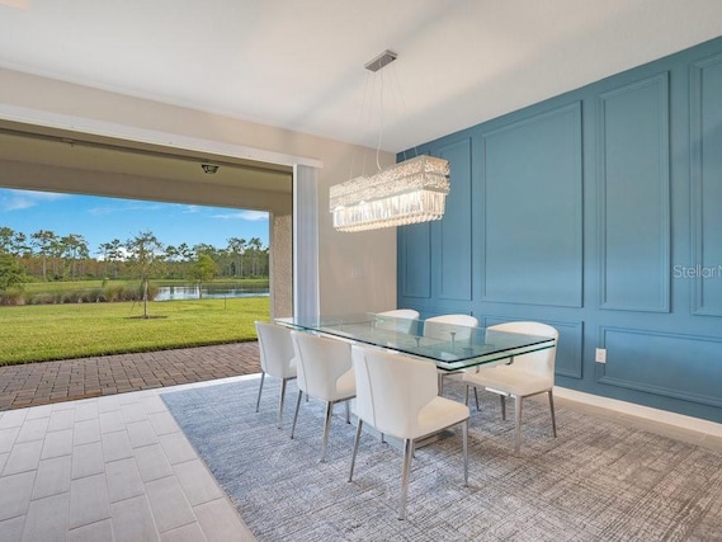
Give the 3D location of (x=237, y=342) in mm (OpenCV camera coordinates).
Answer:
(-2193, 1259, 6245)

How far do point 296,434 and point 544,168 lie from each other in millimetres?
3281

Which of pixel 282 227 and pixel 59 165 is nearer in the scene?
pixel 59 165

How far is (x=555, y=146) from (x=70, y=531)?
4356 mm

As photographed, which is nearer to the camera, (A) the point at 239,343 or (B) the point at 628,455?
(B) the point at 628,455

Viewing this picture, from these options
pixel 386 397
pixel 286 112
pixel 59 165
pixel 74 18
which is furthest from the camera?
pixel 59 165

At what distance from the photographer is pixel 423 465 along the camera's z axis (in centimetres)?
215

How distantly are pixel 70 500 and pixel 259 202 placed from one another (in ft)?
17.3

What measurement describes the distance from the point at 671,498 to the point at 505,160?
120 inches

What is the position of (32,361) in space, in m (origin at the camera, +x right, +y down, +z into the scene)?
(-4.48, 1.23, 4.66)

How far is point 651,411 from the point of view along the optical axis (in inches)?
115

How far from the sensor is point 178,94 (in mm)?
3172

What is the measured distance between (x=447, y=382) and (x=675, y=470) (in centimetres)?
193

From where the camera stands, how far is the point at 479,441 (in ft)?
8.08

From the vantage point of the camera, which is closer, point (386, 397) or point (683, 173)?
point (386, 397)

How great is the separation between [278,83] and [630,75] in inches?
113

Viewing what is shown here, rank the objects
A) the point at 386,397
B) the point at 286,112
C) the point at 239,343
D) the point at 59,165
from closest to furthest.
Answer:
1. the point at 386,397
2. the point at 286,112
3. the point at 59,165
4. the point at 239,343

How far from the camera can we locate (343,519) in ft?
5.36

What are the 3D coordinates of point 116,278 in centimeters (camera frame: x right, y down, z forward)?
(-416, 13, 588)

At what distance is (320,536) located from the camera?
1.53m

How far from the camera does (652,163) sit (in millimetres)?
2904

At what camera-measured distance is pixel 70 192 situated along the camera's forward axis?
478cm

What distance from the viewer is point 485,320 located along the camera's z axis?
13.3ft
